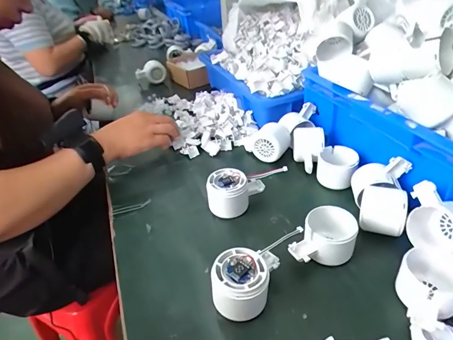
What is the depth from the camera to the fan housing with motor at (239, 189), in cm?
47.6
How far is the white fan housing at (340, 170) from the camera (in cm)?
50.7
